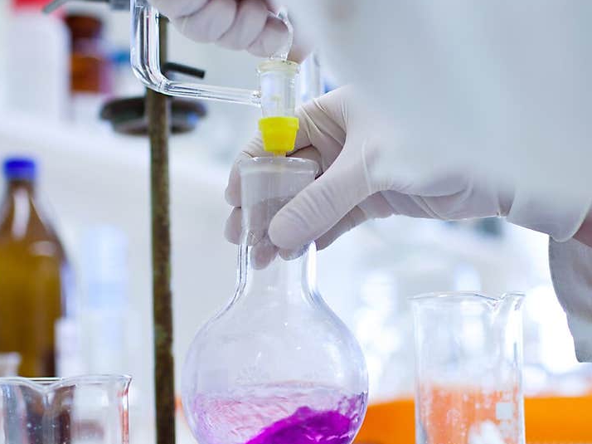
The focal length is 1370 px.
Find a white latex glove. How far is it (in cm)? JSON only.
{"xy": [355, 182], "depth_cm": 62.6}
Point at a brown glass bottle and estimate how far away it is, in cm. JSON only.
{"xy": [19, 278], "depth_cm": 104.9}
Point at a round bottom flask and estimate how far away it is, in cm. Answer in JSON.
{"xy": [275, 352], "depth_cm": 58.8}
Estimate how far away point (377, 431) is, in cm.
112.8
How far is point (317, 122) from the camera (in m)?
0.702
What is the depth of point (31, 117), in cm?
105.7
